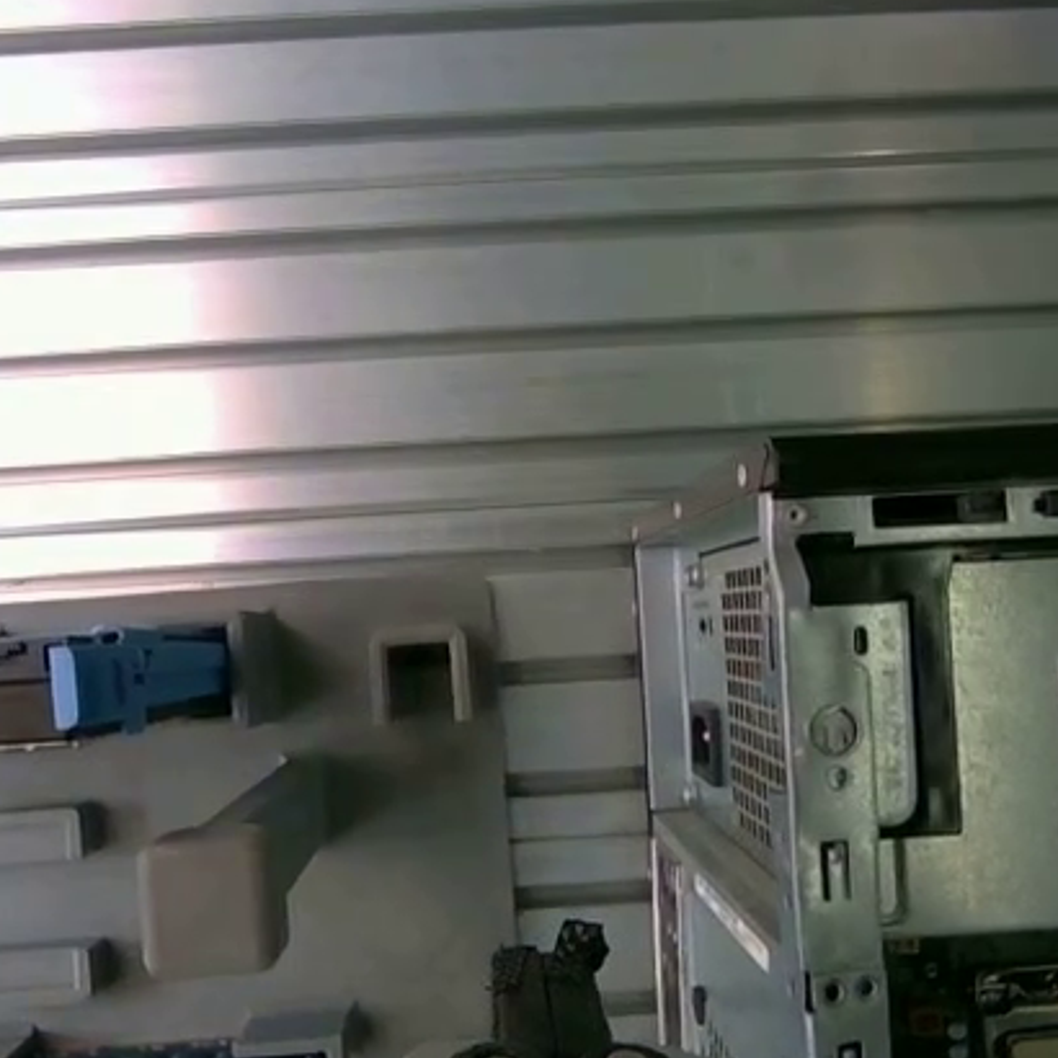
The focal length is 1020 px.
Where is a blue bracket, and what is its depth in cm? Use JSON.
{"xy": [112, 679], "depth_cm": 21.2}
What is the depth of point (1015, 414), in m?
0.368
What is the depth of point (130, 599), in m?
0.358
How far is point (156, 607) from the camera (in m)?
0.357
